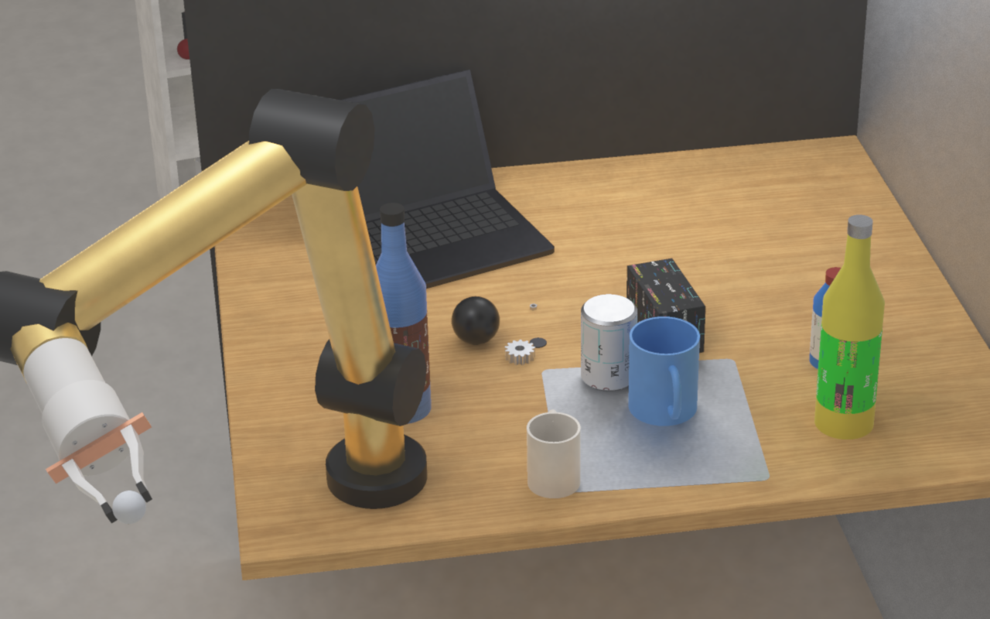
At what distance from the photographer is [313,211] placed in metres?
2.38

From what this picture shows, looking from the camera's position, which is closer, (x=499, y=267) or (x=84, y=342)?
(x=84, y=342)

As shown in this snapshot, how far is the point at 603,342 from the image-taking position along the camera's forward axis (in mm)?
2823

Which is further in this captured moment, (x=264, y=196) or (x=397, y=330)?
(x=397, y=330)

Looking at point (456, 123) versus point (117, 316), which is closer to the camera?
point (456, 123)

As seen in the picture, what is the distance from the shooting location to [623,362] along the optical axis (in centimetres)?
284.4

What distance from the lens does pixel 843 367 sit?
2.71 metres

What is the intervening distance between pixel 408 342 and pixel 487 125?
0.69 meters

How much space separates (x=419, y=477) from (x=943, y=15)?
99.5 centimetres

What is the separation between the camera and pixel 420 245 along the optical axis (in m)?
3.17

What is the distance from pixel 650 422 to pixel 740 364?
18.7 cm

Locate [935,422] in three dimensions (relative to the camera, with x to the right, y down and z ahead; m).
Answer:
(0.569, 0.146, 2.794)

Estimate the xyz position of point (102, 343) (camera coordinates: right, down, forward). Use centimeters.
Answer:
(-78.5, 6.7, 433.1)

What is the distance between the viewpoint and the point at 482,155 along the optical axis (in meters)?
3.30

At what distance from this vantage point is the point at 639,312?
117.09 inches

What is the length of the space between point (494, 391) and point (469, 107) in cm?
59.0

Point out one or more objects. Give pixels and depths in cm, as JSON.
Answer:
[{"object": "gear", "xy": [520, 352], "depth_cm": 292.5}, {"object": "ball", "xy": [129, 507], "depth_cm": 211.6}]

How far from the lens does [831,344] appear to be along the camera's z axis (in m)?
2.70
